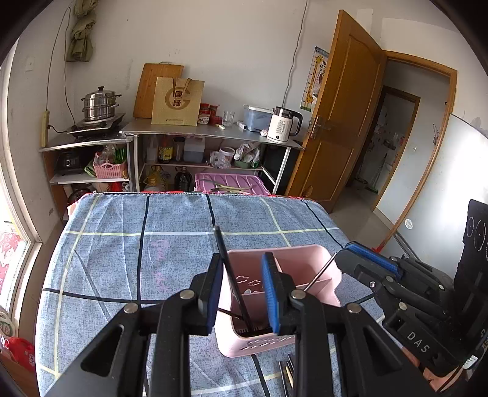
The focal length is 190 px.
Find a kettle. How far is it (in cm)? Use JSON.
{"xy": [282, 120], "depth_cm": 108.5}
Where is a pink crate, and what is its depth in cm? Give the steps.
Position in the image: (204, 180)
Opposite edges: (195, 181), (264, 185)
Apparent span = sqrt((264 - 195)^2 + (185 - 181)^2) = 69 px
Physical span ≈ 53.5 cm
Depth = focal length * physical span / apparent span = 190 * 53.5 / 69 = 147.3 cm
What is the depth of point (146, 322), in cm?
6.5
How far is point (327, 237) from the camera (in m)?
0.491
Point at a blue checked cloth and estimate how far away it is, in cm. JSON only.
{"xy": [90, 280], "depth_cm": 23.6}
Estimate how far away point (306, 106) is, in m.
1.493
